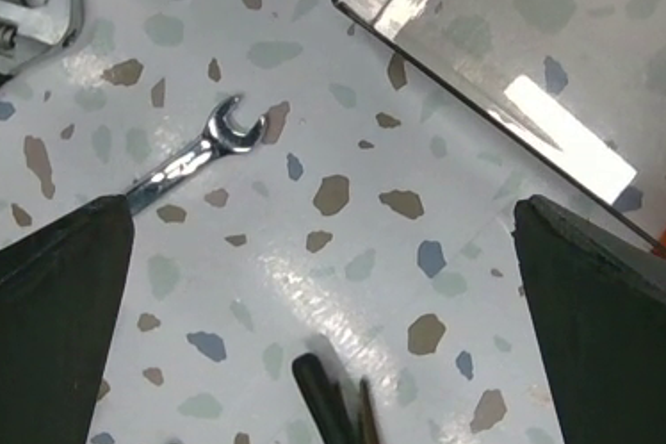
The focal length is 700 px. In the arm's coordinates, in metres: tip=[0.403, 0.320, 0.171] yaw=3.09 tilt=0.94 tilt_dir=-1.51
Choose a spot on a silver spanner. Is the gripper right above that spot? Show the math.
Silver spanner: at (223, 139)
Going straight down, the gripper lands at: (380, 186)
Offset right in the image ≈ -0.069 m
Offset up in the image ≈ 0.020 m
Image right, in the arm's axes = (cos(yaw), sin(yaw)) = (cos(3.09), sin(3.09)) = (-0.999, 0.052)
Image up, in the arm's axes = (-sin(yaw), cos(yaw)) = (-0.052, -0.999)
Move = offset right × image right + offset up × image up = -0.069 × (-0.999, 0.052) + 0.020 × (-0.052, -0.999) = (0.068, -0.024) m
New position = tip + move = (0.403, 0.320) + (0.068, -0.024) = (0.471, 0.296) m
Length of the move = √(0.068² + (-0.024)²) = 0.072 m
Lined up (within 0.02 m)? 0.072 ≥ 0.02, so no
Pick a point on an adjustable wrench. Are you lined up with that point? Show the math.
Adjustable wrench: at (20, 29)
Going straight down, the gripper lands at: (380, 186)
Offset right in the image ≈ -0.165 m
Offset up in the image ≈ 0.072 m
Image right, in the arm's axes = (cos(yaw), sin(yaw)) = (cos(3.09), sin(3.09)) = (-0.999, 0.052)
Image up, in the arm's axes = (-sin(yaw), cos(yaw)) = (-0.052, -0.999)
Move = offset right × image right + offset up × image up = -0.165 × (-0.999, 0.052) + 0.072 × (-0.052, -0.999) = (0.161, -0.081) m
New position = tip + move = (0.403, 0.320) + (0.161, -0.081) = (0.564, 0.239) m
Length of the move = √(0.161² + (-0.081)²) = 0.180 m
Lined up (within 0.02 m)? 0.180 ≥ 0.02, so no
